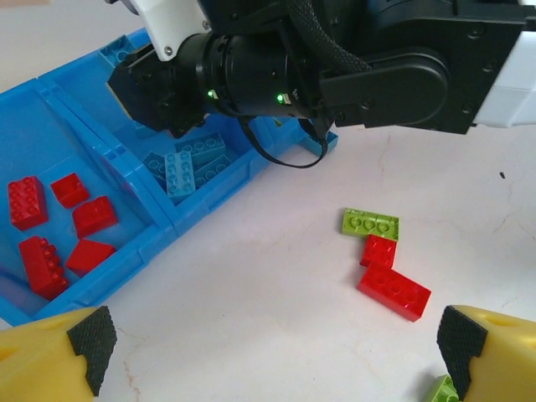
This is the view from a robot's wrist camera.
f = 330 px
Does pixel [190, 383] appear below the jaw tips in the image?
Yes.
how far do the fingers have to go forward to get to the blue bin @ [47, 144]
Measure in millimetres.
Close to 334 mm.
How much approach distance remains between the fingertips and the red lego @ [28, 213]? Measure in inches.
Close to 10.3 in.
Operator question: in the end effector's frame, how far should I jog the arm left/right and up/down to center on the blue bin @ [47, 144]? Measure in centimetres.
It's 28.6 cm to the left and 4.3 cm down.
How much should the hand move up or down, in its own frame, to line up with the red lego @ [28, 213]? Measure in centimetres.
The gripper should go 10.4 cm down.
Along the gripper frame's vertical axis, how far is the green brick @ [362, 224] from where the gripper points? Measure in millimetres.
Go 118 mm down.
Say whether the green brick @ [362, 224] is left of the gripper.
No.
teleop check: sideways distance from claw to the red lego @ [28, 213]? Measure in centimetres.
It comes to 28.0 cm to the left.
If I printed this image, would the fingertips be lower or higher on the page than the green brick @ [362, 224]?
In the image, the fingertips appear lower than the green brick @ [362, 224].
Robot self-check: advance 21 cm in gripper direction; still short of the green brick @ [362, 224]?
Yes.
